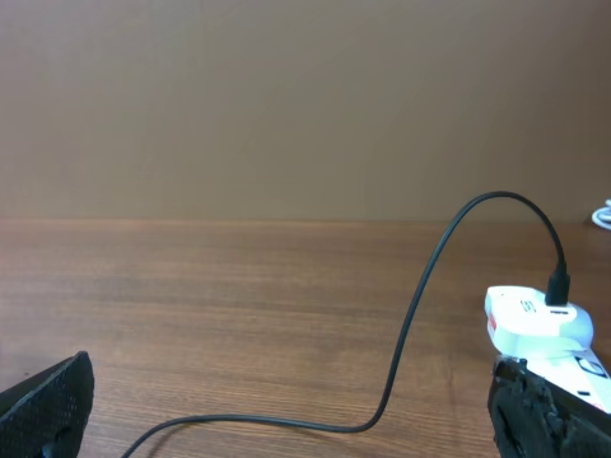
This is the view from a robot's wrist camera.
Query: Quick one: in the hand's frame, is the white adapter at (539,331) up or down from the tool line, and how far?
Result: down: 12.5cm
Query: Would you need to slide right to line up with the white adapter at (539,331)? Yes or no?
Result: yes
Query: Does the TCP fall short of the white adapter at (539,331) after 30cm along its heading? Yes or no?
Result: no
